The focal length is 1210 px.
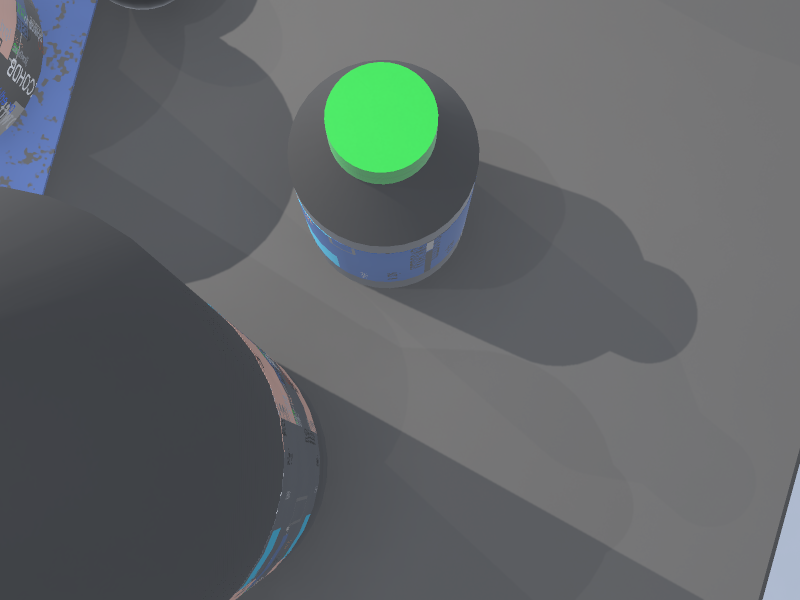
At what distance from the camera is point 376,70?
319 millimetres

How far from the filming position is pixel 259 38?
441mm

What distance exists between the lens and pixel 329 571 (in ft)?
1.359

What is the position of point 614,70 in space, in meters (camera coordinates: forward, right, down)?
(0.439, 0.078, -0.083)

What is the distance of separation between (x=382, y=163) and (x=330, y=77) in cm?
5.1

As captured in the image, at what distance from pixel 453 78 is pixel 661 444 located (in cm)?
15.0

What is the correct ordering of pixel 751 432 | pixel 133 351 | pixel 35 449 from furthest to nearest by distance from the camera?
pixel 751 432 → pixel 133 351 → pixel 35 449

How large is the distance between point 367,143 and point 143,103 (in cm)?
15.1

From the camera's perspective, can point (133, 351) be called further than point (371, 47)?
No

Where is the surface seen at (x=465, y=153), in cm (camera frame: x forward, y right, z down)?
(34.6, 1.9, -4.2)

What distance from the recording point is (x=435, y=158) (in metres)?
0.334

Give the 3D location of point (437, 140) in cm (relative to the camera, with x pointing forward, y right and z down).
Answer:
(33.3, 1.0, -4.4)

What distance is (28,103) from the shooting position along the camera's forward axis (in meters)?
0.436

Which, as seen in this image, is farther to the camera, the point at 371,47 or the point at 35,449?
the point at 371,47

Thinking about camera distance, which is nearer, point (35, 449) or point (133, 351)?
point (35, 449)

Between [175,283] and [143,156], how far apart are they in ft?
0.831

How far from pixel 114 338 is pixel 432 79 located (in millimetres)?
198

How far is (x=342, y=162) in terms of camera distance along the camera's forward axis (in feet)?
1.055

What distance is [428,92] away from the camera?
1.044ft

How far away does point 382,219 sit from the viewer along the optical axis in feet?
1.116

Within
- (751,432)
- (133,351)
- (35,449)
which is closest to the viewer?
(35,449)

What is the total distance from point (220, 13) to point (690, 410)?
0.726 feet

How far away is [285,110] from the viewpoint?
43.7cm
